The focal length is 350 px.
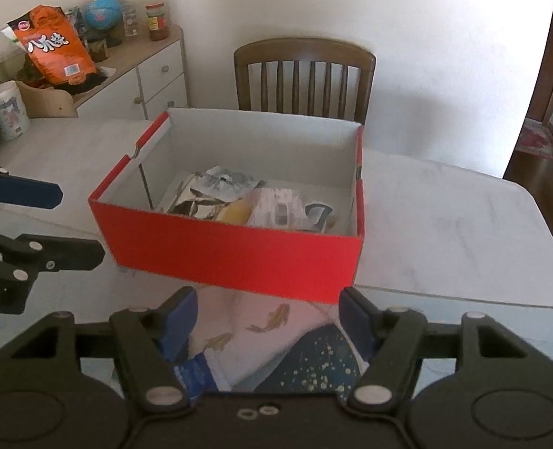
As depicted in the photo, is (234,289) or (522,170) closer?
(234,289)

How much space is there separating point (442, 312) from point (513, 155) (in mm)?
2335

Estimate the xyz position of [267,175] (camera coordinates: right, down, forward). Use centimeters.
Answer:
(-1.3, -7.2, 51.8)

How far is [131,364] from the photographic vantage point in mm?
63

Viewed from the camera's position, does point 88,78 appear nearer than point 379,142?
Yes

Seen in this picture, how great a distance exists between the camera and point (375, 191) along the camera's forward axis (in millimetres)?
507

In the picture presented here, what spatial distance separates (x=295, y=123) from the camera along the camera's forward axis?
0.45m

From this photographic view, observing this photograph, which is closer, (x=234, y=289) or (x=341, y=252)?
(x=341, y=252)

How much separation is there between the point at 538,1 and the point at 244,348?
4.132 feet

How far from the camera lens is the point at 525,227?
449 millimetres

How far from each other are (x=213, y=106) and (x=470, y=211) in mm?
1085

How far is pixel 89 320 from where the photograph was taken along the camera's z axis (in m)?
0.35

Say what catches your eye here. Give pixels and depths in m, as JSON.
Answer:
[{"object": "patterned mat", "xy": [315, 367], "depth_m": 0.320}]

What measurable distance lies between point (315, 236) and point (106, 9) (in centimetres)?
118.8

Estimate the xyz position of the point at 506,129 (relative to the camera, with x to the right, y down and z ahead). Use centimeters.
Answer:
(85.4, -34.2, 107.3)

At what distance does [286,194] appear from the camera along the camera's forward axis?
14.69 inches

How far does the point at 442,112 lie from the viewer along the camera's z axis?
43.63 inches

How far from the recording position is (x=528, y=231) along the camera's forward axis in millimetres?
444
